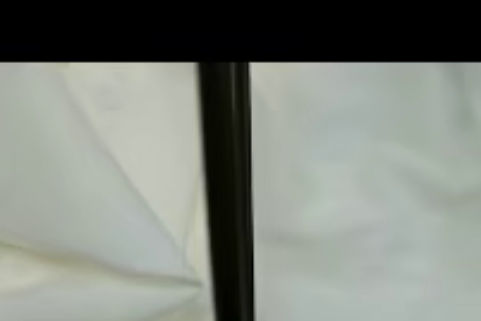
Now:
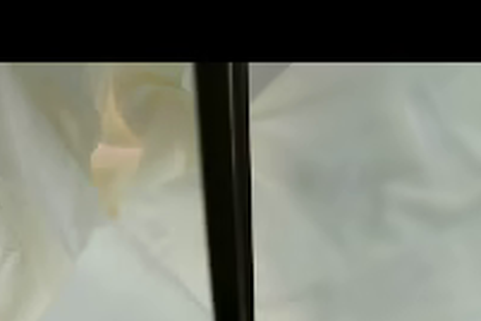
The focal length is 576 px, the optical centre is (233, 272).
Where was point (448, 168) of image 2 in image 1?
[455, 148]
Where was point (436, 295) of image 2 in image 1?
[406, 278]
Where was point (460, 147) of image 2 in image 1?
[473, 129]
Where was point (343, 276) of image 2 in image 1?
[317, 233]
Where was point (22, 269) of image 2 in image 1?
out of view
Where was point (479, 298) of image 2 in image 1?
[447, 291]
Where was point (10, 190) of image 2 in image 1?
out of view
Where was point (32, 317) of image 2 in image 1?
out of view
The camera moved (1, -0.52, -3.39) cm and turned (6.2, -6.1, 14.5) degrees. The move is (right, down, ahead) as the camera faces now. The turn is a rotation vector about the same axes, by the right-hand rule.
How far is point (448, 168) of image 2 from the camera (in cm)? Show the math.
Match in image 1: (455, 148)
Lens distortion: small
With the camera's turn undone = (455, 148) rotated by (-6.2, 6.1, -14.5) degrees = (490, 147)
Disparity in x = 490 − 448 = 42 px
Pixels from centre = 490 − 233 = 257 px
Depth = (focal length × move right − pixels from centre × move ahead) / disparity = (576 × 1 − 257 × (-3.39)) / 42 = (576 − (-871.23)) / 42 = 1447.23 / 42 = 34.5 cm
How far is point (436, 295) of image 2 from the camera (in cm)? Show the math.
Match in image 1: (406, 278)
Lens distortion: small
With the camera's turn undone = (406, 278) rotated by (-6.2, 6.1, -14.5) degrees = (479, 288)
Disparity in x = 479 − 436 = 43 px
Pixels from centre = 479 − 233 = 246 px
Depth = (focal length × move right − pixels from centre × move ahead) / disparity = (576 × 1 − 246 × (-3.39)) / 43 = (576 − (-833.94)) / 43 = 1409.94 / 43 = 32.8 cm
